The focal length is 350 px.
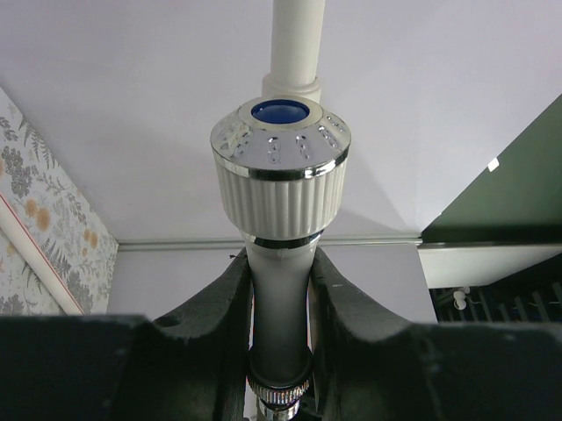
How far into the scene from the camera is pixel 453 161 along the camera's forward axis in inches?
31.17

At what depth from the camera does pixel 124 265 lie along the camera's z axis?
98.2 cm

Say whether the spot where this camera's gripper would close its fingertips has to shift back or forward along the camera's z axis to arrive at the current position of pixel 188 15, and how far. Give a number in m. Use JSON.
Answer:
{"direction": "forward", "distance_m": 0.291}

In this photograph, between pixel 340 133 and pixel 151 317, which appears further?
pixel 151 317

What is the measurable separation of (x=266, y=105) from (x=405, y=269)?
108.8 cm

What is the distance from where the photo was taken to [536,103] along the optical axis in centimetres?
64.8

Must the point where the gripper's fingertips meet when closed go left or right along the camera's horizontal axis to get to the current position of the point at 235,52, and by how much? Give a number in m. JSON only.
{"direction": "left", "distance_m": 0.071}

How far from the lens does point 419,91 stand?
0.593m

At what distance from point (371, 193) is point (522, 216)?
995 millimetres

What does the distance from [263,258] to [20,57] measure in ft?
1.846

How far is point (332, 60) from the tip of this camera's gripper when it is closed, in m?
0.455

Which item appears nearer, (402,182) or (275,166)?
(275,166)

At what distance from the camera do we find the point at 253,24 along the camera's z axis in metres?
0.458

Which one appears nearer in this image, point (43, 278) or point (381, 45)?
point (381, 45)

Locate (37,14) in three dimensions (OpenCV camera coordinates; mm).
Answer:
(-309, -245, 424)

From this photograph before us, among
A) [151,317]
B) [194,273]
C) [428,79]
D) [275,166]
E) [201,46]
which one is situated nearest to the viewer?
[275,166]

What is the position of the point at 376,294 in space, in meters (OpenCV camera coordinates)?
(0.272, 0.251, 1.039)

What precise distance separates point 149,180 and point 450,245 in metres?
1.346

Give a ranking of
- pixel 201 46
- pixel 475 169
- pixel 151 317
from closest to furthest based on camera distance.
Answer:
1. pixel 201 46
2. pixel 475 169
3. pixel 151 317

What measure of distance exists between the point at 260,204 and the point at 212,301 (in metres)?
0.028

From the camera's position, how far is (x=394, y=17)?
46.8 centimetres

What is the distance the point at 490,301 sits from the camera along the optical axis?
2469 mm

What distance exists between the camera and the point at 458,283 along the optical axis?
87.15 inches

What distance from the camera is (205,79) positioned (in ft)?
1.743

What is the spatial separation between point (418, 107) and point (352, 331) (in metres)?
0.645

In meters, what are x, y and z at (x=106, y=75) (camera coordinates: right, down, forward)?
(-0.269, -0.203, 0.510)

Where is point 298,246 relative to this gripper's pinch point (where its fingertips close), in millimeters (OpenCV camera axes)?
(5, -10, -55)
